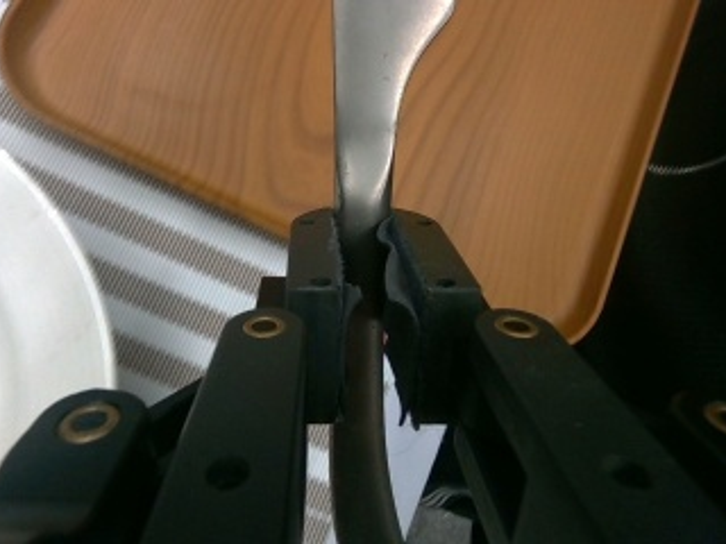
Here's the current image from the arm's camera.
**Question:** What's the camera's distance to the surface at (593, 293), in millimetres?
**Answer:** about 225 millimetres

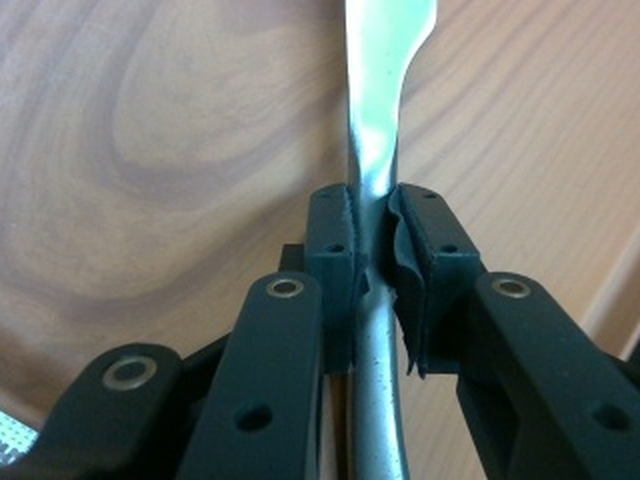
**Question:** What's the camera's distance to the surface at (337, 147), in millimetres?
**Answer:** about 106 millimetres

